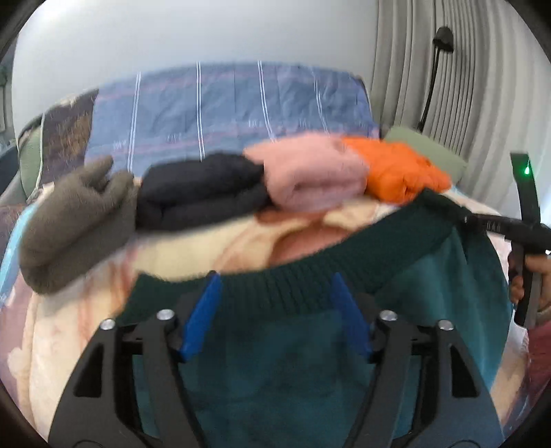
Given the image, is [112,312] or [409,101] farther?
[409,101]

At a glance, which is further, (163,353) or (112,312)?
(112,312)

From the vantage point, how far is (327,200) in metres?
0.388

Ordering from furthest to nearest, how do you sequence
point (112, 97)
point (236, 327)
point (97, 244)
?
point (112, 97), point (97, 244), point (236, 327)

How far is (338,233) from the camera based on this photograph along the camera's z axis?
32.0cm

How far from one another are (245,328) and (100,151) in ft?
3.149

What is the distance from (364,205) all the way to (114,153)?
36.41 inches

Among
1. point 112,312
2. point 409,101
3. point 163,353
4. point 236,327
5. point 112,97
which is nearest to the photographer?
point 163,353

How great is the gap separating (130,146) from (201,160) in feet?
1.983

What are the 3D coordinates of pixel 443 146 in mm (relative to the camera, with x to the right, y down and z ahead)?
(992, -428, 913)

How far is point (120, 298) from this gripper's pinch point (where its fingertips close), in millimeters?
219

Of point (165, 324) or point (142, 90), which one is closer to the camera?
point (165, 324)

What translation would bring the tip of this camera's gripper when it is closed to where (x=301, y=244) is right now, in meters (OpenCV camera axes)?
(0.037, 0.002, 0.170)

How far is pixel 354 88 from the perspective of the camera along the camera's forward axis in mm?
1049

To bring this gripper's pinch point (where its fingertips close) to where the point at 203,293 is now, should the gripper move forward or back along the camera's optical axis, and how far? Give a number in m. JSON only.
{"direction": "back", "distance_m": 0.035}

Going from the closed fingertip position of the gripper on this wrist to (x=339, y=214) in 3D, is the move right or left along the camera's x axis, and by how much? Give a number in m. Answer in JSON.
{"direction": "right", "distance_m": 0.111}

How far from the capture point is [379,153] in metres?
0.470

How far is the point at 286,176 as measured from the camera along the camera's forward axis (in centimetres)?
34.6

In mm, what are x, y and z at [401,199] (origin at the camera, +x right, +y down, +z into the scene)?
(259, -40, 383)

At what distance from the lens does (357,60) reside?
3.746 feet

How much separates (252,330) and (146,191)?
0.254 m

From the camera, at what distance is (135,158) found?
27.63 inches

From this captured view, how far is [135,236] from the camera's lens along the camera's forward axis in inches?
11.36

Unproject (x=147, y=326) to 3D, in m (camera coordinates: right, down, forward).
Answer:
(-0.050, 0.042, 0.064)

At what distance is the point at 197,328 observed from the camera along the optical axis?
79 millimetres

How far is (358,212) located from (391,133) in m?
1.080
